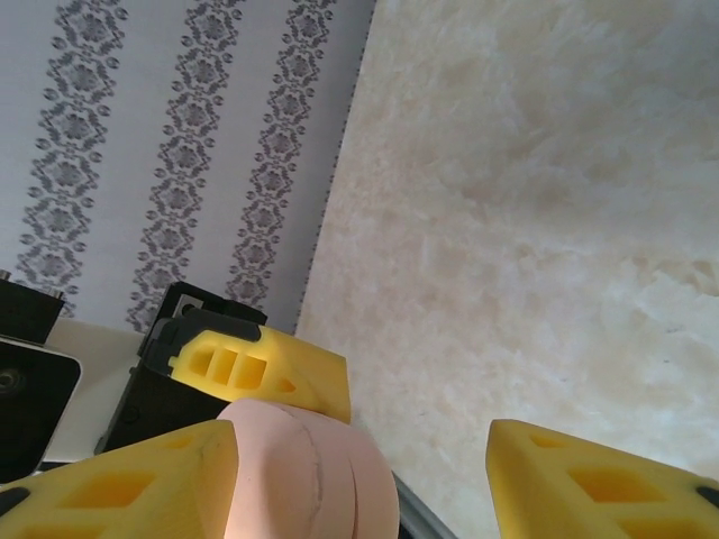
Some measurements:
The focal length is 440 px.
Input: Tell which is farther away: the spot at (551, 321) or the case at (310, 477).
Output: the spot at (551, 321)
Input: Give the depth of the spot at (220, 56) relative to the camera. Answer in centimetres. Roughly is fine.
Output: ~62cm
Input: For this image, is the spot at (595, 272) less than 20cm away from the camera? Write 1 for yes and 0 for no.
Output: 0
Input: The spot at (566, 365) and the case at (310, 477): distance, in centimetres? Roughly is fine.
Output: ~29cm
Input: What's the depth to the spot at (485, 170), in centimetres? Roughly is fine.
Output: ~43cm
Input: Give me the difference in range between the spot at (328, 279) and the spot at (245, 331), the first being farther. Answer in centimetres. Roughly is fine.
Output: ~50cm
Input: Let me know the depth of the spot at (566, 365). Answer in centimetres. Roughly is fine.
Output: ~34cm
